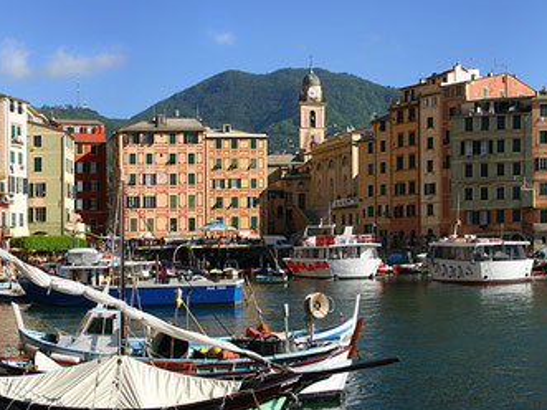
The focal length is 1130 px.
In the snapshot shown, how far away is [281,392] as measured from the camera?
22704 millimetres

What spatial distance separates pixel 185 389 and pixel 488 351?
805 inches

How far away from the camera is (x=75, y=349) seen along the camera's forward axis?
101 ft

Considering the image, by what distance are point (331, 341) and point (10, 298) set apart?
3755 cm

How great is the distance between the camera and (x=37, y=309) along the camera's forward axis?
202 ft

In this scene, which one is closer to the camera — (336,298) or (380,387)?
(380,387)

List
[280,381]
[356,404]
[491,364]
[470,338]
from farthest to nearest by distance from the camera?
[470,338], [491,364], [356,404], [280,381]

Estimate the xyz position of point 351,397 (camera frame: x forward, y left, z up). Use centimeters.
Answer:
(2949, -192, -492)

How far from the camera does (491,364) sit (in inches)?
1455

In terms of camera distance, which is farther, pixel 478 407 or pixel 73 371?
pixel 478 407

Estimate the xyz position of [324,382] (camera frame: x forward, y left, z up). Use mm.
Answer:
(28173, -1196, -4352)

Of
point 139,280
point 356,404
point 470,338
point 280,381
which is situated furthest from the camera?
point 139,280

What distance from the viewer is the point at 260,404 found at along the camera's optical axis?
74.5 feet

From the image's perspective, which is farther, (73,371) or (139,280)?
(139,280)

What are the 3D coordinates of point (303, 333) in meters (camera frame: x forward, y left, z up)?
(30.97, -0.75, -3.46)

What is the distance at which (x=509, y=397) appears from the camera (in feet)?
99.0

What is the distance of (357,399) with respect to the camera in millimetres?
29312

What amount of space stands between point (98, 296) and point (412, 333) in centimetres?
3052

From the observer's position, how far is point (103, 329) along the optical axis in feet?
107

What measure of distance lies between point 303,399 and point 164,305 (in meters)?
34.1

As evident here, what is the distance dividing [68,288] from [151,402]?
4.52 m

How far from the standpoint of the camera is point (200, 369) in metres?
26.1

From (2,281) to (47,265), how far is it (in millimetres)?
5616
